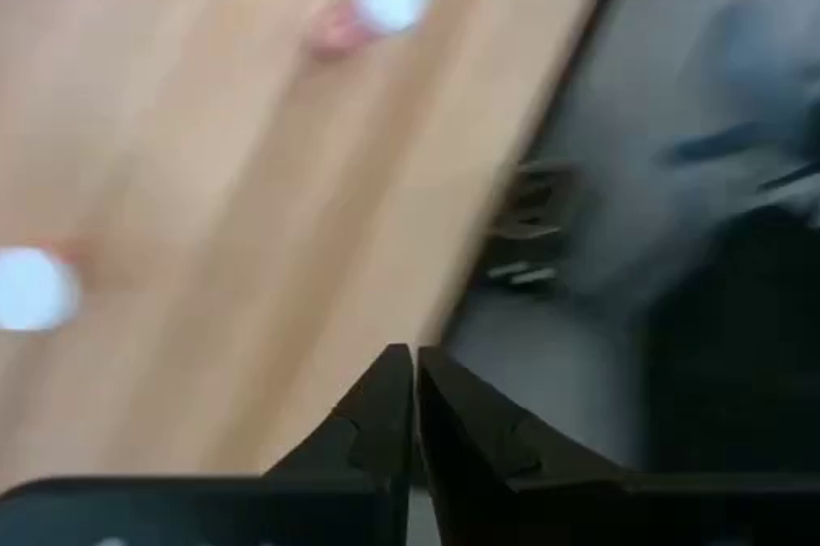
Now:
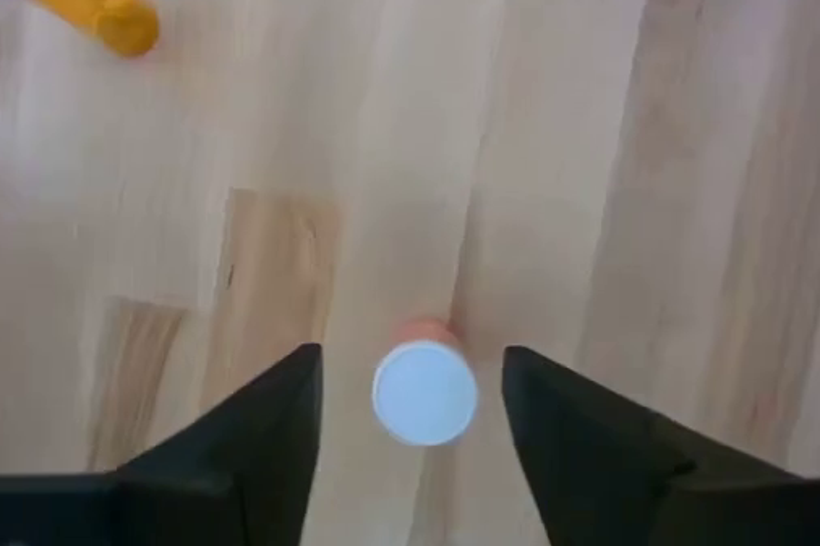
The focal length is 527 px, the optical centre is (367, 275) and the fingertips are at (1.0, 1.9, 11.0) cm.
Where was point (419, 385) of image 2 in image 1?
[26, 283]
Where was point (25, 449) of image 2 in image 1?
out of view
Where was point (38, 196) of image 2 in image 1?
out of view
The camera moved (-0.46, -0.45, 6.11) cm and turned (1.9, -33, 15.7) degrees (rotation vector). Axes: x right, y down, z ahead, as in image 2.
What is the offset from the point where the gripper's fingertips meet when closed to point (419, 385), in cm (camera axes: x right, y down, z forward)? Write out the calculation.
Match in image 1: (26, 283)
Lens distortion: small
Corrected for the turn = (26, 283) rotated by (-1.9, 33, -15.7) degrees = (379, 338)
Disparity in y = 338 − 385 = -47 px
Pixels from centre = 338 − 275 = 63 px
Depth = (focal length × move down − pixels from centre × move ahead) ÷ disparity = (527 × (-0.45) − 63 × 6.11) ÷ (-47) = (-237.15 − 384.93) ÷ (-47) = -622.08 ÷ (-47) = 13.2 cm
Right of the camera = (x − centre x) × depth ÷ focal length = (419 − 367) × 13.2 ÷ 527 = 1.3 cm
Down from the camera = (y − centre y) × depth ÷ focal length = (385 − 275) × 13.2 ÷ 527 = 2.8 cm
From the fingertips = (right, down, depth) − fingertips = (1.3, 2.8, 13.2) − (1.0, 1.9, 11.0) = (0.3, 0.9, 2.2) cm
Would the fingertips close on that exact spot? no
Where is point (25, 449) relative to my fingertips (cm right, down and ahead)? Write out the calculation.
Match in image 1: out of view, so can't triangulate
Estimated depth ≈ 21.4 cm
Right of the camera ≈ -14.1 cm
Down from the camera ≈ 7.2 cm
From the fingertips = (right, down, depth) − fingertips = (-14.1, 7.2, 21.4) − (1.0, 1.9, 11.0) = (-15.1, 5.3, 10.4) cm
Would the fingertips close on that exact spot? no
